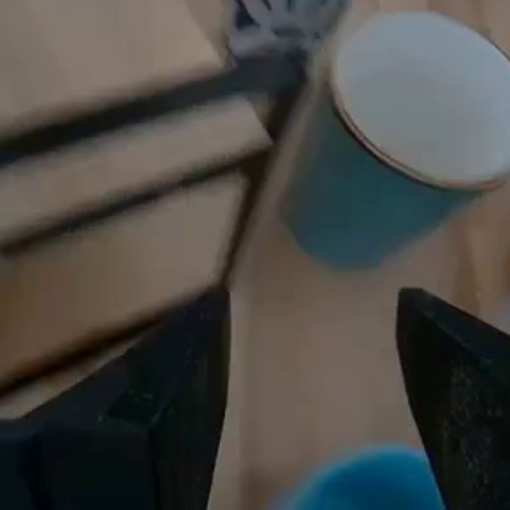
<question>Suppose a sheet of paper hides the photo's right half. Would most of the mug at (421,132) be hidden?</question>
<answer>yes</answer>
<question>If the mug were pushed to the right in the image, would it end up nearer the photo's centre?</question>
<answer>no</answer>
